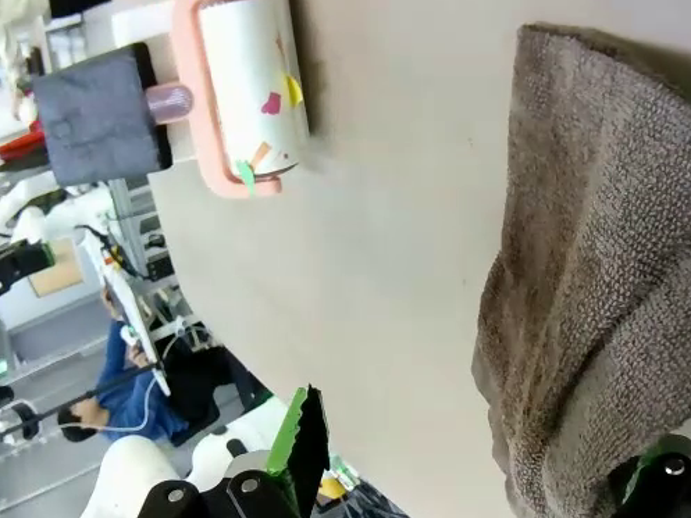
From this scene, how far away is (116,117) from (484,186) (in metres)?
0.212

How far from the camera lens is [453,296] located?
0.281 m

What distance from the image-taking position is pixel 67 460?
3.657m

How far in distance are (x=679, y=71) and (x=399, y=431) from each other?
0.350m

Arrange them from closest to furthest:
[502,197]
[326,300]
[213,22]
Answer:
[502,197], [213,22], [326,300]

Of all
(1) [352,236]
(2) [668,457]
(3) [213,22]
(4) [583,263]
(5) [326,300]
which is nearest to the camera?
(2) [668,457]

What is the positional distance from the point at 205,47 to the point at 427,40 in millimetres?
127

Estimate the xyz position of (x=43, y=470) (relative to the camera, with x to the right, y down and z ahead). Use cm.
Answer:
(-255.2, 179.2, 349.8)

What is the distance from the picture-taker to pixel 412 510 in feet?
1.488

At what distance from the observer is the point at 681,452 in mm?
89

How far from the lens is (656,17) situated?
0.130 m

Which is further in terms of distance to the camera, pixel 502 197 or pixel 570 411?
pixel 502 197

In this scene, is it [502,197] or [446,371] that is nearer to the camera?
[502,197]

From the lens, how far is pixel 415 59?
0.773 feet

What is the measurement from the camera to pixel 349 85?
0.949 ft

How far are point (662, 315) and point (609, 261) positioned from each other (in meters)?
0.018

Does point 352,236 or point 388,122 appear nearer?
point 388,122

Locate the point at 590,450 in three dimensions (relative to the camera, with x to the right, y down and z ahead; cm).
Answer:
(5.9, 4.7, 10.8)

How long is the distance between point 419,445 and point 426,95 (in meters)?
0.274

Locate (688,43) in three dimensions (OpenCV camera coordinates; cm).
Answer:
(10.8, -6.8, 12.4)

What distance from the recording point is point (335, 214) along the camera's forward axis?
36.2 centimetres

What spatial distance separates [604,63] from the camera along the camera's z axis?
11.3 centimetres

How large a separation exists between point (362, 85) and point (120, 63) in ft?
0.464
